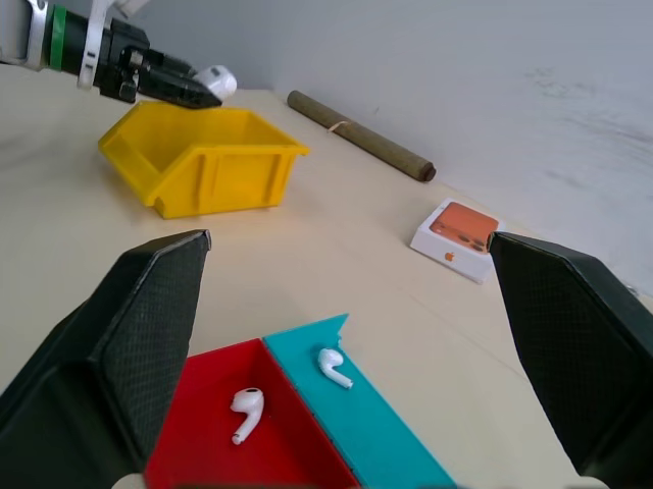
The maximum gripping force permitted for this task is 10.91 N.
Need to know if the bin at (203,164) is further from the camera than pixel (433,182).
no

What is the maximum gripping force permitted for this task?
10.91 N

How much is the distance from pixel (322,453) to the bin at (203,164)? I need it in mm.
267 millimeters

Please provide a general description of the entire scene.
The photo shows a pale work surface against a light grey wall, with several colourful containers and a few small items on it. Two dark gripper fingers frame the foreground. Another mechanical arm reaches in at the upper left.

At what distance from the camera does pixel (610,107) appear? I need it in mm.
643 millimeters

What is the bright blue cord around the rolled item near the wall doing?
The cord is pale, not bright blue; it is tied around the roll.

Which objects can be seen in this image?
Visible are a yellow bin, a red tray, a teal tray, white earbuds, a small product box, a rolled-up cylindrical item and robotic gripper parts.

